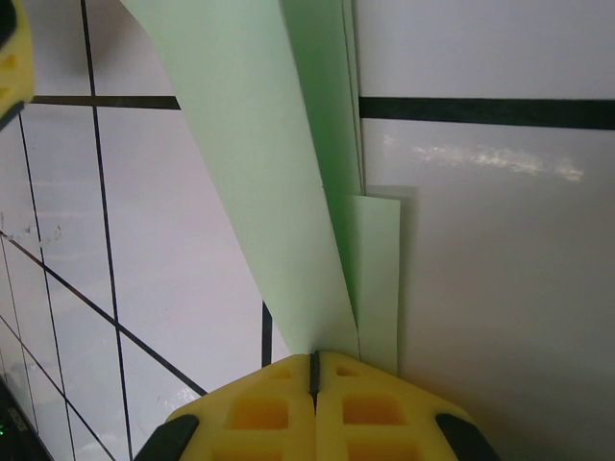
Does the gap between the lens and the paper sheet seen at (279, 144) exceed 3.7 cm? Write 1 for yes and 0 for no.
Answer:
1
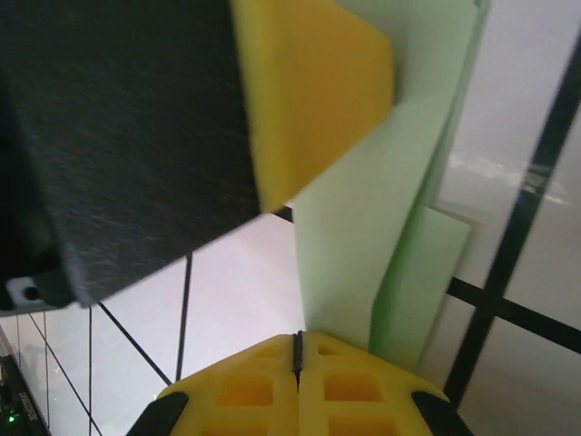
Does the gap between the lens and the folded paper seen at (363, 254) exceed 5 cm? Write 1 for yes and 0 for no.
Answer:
1
